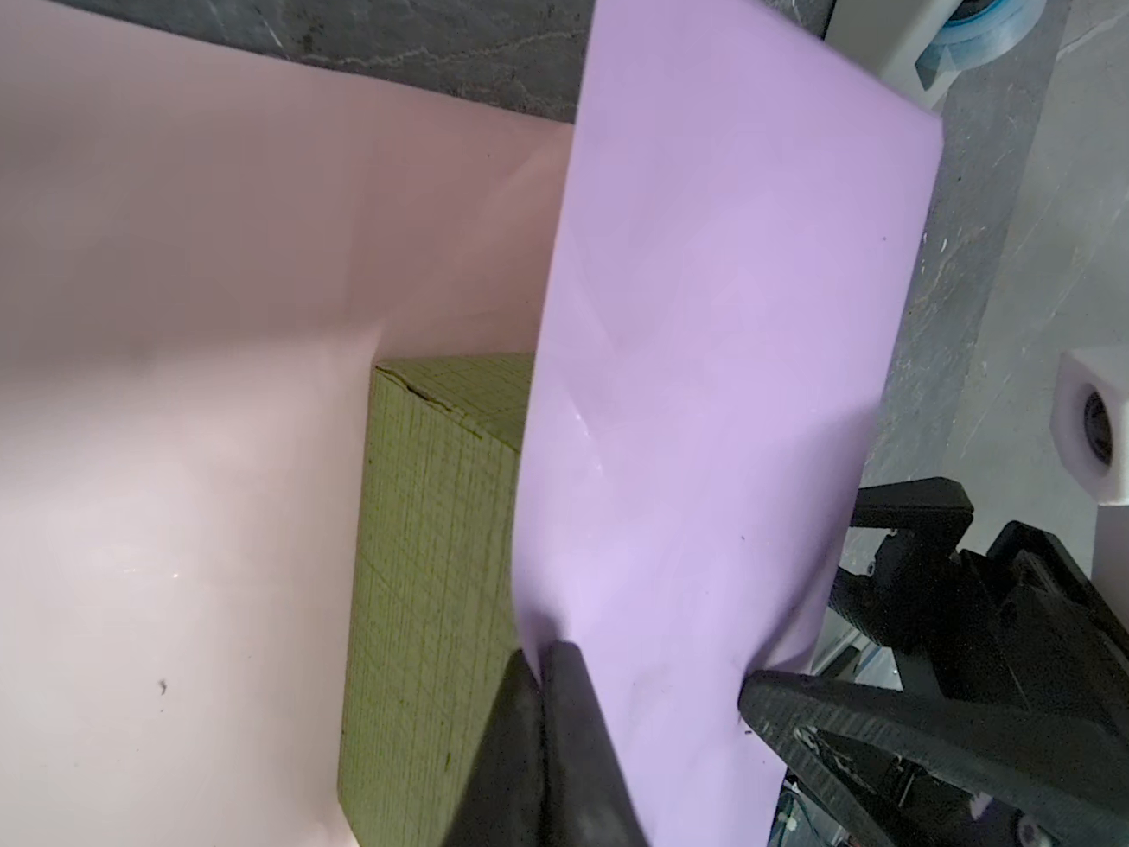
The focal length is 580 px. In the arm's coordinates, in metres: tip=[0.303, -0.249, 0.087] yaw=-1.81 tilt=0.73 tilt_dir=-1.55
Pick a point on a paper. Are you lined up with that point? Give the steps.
Paper: at (720, 561)
Spot straight below the gripper: (430, 582)
Offset right in the picture ≈ 0.051 m
Offset up in the picture ≈ -0.001 m
Picture right, in the arm's axes = (cos(yaw), sin(yaw)) = (cos(-1.81), sin(-1.81)) = (-0.237, -0.972)
Picture up, in the arm's axes = (-sin(yaw), cos(yaw)) = (0.972, -0.237)
Move = offset right × picture right + offset up × picture up = 0.051 × (-0.237, -0.972) + (-0.001) × (0.972, -0.237) = (-0.013, -0.049) m
Target = tip + move = (0.303, -0.249) + (-0.013, -0.049) = (0.290, -0.298) m
Distance to move = √((-0.013)² + (-0.049)²) = 0.051 m
Lined up (within 0.02 m)? 0.051 ≥ 0.02, so no
